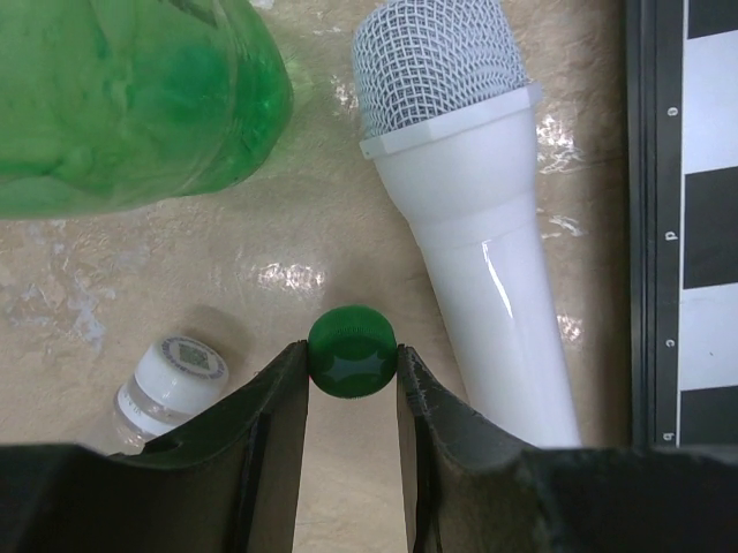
Q1. Pixel <634, 212> is how far from the camera? Reply in plain English.
A1. Approximately 13.1 centimeters.

Q2. What depth would a depth sensor at the camera report for pixel <190, 119>? Reply in plain English.
A2. Close to 7.7 centimeters.

Q3. For this image, determine the depth of pixel <454, 99>. Reply in plain English.
A3. Looks like 10.3 centimeters.

Q4. Calculate the distance from pixel <587, 131> to pixel <190, 119>. Reply in plain English.
A4. approx 12.4 centimeters

